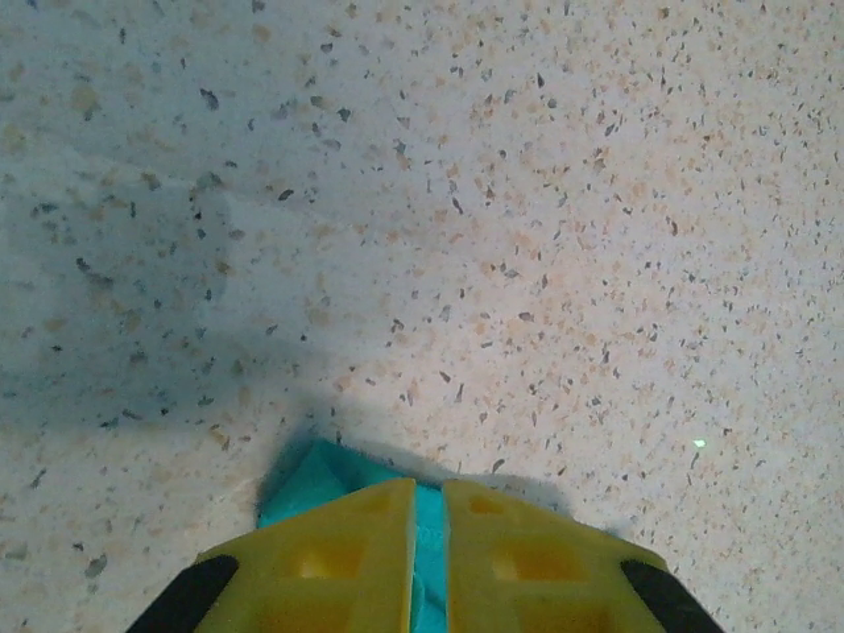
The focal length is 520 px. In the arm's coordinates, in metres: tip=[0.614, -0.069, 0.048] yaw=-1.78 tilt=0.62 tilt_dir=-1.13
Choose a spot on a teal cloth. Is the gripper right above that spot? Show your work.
Teal cloth: pixel (332, 471)
Where the gripper would land: (366, 451)
Gap right in the image ≈ -0.010 m
Gap up in the image ≈ -0.002 m
Image right, in the arm's axes = (cos(yaw), sin(yaw)) = (cos(-1.78), sin(-1.78)) = (-0.208, -0.978)
Image up, in the arm's axes = (-sin(yaw), cos(yaw)) = (0.978, -0.208)
Move = gap right * image right + gap up * image up = -0.010 * (-0.208, -0.978) + (-0.002) * (0.978, -0.208) = (0.000, 0.010) m
Goal = tip + move = (0.614, -0.069) + (0.000, 0.010) = (0.614, -0.059) m
Distance to move = sqrt(0.000^2 + 0.010^2) = 0.010 m
Lined up (within 0.02 m)? 0.010 < 0.02, so yes
